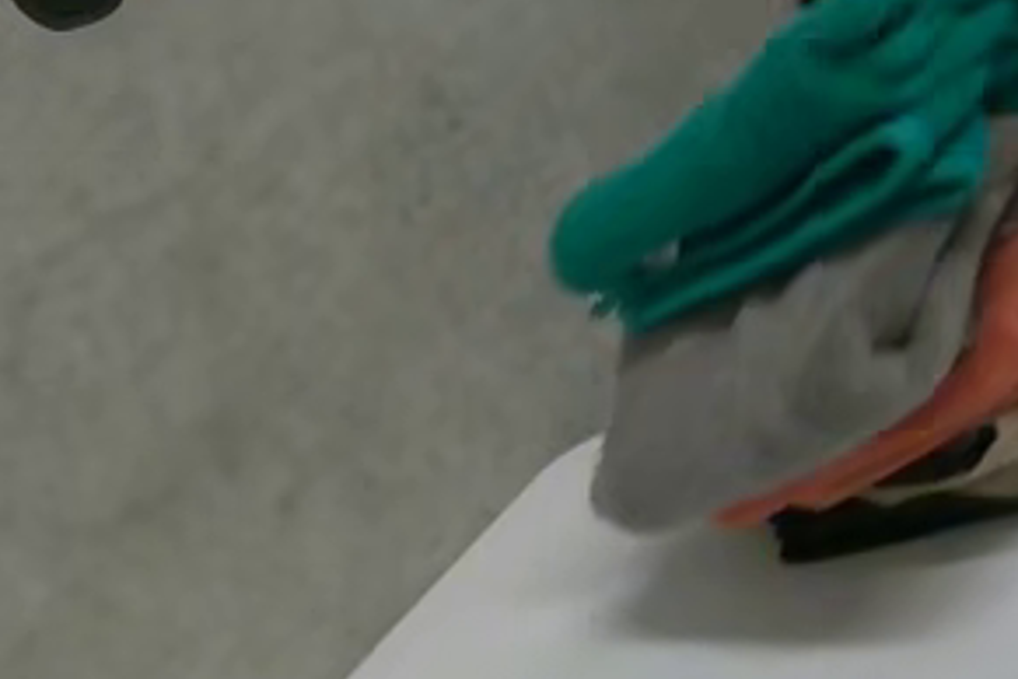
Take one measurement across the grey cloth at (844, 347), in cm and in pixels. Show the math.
True span ≈ 7.3 cm
Opposite edges: (798, 269), (890, 426)
Span in the image = √((890 - 798)² + (426 - 269)²) = 182 px
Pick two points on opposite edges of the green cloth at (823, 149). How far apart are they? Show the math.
True span ≈ 8.4 cm
Opposite edges: (752, 64), (886, 225)
Span in the image = √((886 - 752)² + (225 - 64)²) = 209 px
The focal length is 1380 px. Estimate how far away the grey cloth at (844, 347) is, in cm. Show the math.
Distance = focal length × true span / span in the image = 1380 × 7.3 / 182 = 55.4 cm
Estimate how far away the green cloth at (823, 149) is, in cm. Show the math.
Distance = focal length × true span / span in the image = 1380 × 8.4 / 209 = 55.5 cm
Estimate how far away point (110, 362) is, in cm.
76.0
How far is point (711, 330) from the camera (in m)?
0.586
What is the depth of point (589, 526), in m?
0.851
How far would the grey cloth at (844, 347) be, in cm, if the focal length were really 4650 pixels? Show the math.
Distance = focal length × true span / span in the image = 4650 × 7.3 / 182 = 186.5 cm
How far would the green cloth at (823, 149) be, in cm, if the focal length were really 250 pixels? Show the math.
Distance = focal length × true span / span in the image = 250 × 8.4 / 209 = 10.0 cm
